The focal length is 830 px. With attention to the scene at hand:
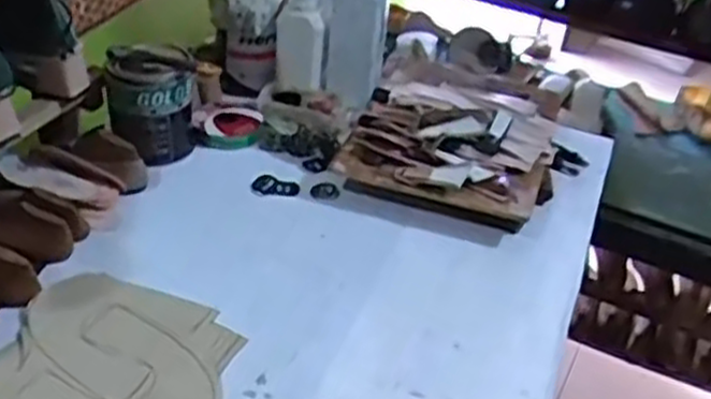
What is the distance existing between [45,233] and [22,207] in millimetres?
38

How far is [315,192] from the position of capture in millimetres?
1101

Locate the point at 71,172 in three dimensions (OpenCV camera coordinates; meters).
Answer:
(-0.356, -0.034, 1.040)

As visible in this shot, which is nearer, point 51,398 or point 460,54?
point 51,398

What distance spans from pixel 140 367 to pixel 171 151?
0.377m

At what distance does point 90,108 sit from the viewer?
110.2 cm

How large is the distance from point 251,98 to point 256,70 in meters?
0.043

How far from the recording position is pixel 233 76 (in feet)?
4.173

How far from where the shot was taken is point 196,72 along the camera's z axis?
42.65 inches

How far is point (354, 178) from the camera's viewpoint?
106.6 cm

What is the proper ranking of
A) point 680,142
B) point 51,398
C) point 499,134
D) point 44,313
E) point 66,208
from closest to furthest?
point 51,398
point 44,313
point 66,208
point 499,134
point 680,142

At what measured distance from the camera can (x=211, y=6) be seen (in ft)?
4.117

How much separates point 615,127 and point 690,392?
1.847 ft

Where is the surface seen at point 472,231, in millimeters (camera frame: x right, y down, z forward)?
(147, 40, 1048)

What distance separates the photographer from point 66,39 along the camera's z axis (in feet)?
3.246

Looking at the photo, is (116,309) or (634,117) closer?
(116,309)

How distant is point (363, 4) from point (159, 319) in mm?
568

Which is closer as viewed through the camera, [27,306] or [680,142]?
[27,306]

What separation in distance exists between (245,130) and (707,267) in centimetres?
79.2

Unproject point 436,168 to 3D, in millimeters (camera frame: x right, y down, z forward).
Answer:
(102, -38, 1053)

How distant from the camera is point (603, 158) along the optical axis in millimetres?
1244

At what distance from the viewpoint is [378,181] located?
3.444 feet

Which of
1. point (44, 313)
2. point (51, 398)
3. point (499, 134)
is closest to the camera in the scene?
point (51, 398)
